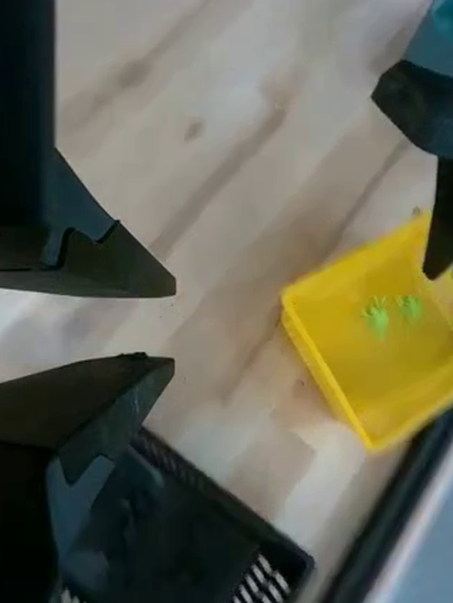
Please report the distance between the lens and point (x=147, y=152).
The camera is 13.9 inches from point (x=147, y=152).

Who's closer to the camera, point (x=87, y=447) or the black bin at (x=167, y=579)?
The nearer one is point (x=87, y=447).

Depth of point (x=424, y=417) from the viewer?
Maybe 11.3 inches.

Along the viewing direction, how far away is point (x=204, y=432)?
Point (x=204, y=432) sits about 12.4 inches away.

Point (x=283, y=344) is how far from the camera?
Close to 13.4 inches.

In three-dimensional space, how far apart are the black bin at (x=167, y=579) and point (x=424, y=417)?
Just about 7.4 inches.

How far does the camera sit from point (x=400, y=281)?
It's 14.4 inches away.

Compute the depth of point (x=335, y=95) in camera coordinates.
Around 15.8 inches.

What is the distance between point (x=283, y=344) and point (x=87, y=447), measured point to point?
My estimate is 11.0 inches.

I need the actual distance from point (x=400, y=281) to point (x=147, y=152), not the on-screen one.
Around 8.7 inches.

